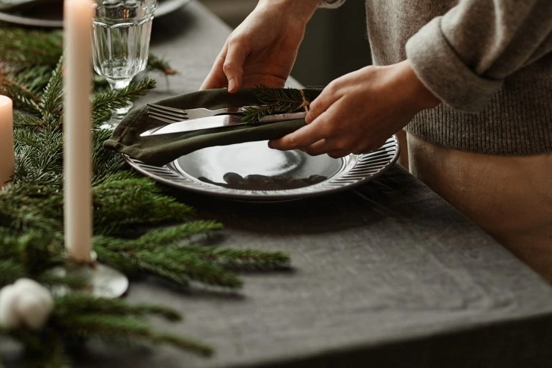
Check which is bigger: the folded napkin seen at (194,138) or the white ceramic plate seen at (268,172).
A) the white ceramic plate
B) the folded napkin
A
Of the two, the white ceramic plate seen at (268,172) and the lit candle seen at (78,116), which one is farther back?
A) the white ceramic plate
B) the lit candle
A
